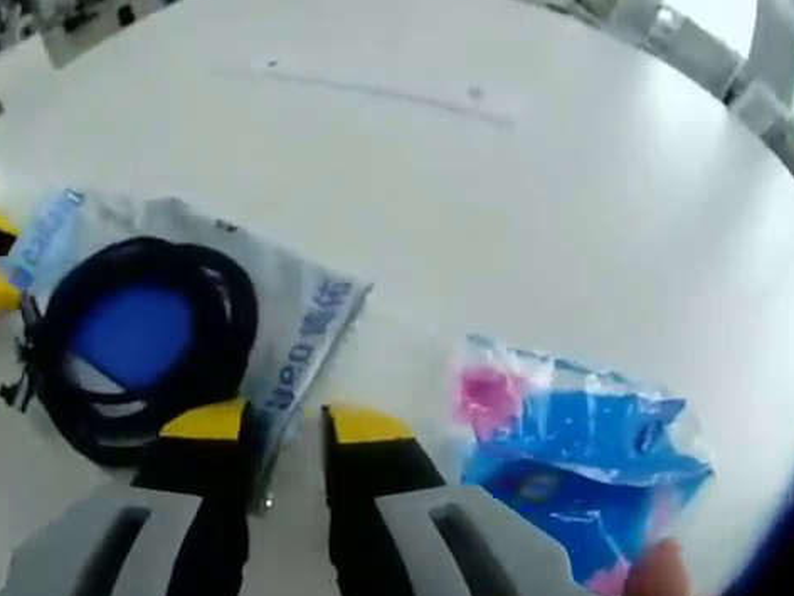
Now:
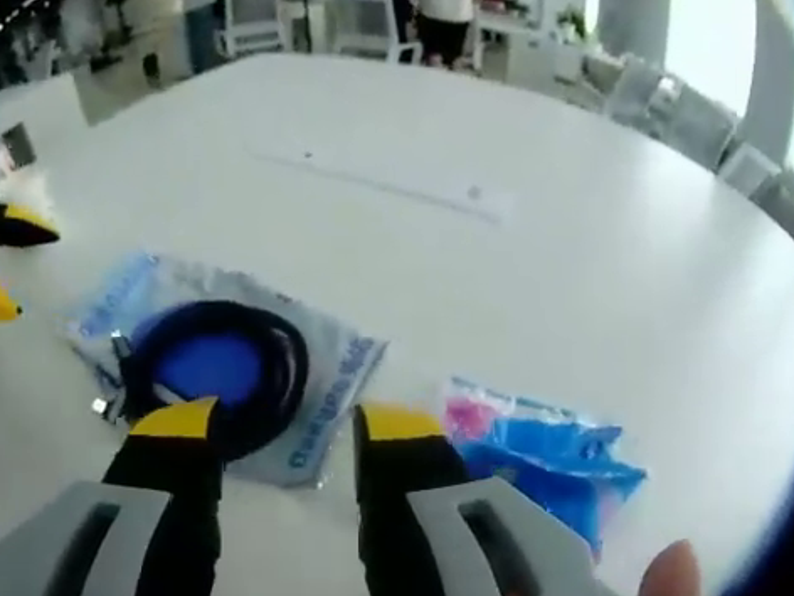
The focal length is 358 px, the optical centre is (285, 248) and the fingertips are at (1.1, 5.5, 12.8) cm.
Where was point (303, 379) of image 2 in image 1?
[250, 335]
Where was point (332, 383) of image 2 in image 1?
[292, 346]
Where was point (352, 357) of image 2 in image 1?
[321, 308]
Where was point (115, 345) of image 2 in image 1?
[22, 309]
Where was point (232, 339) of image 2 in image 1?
[161, 288]
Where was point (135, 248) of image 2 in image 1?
[64, 187]
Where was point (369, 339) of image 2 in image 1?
[345, 281]
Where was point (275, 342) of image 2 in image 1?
[207, 286]
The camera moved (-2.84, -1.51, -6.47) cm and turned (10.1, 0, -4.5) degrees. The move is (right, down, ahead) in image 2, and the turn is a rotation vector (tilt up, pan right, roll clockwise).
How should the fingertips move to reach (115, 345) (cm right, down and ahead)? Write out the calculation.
Same point in image 1: (22, 309)
Lens distortion: too large to triangulate
Depth by eye ≈ 20.2 cm
Right of the camera ≈ -10.8 cm
Down from the camera ≈ 6.2 cm
Offset = (right, down, depth) - fingertips = (-10.8, 6.2, 20.2) - (1.1, 5.5, 12.8) = (-11.9, 0.7, 7.4) cm
Between the fingers? no
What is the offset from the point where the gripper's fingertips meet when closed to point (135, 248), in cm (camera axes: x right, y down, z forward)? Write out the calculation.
Same point in image 1: (64, 187)
Lens distortion: too large to triangulate
Depth by eye ≈ 32.0 cm
Right of the camera ≈ -14.3 cm
Down from the camera ≈ 0.0 cm
Offset = (right, down, depth) - fingertips = (-14.3, 0.0, 32.0) - (1.1, 5.5, 12.8) = (-15.4, -5.5, 19.2) cm
Between the fingers? no
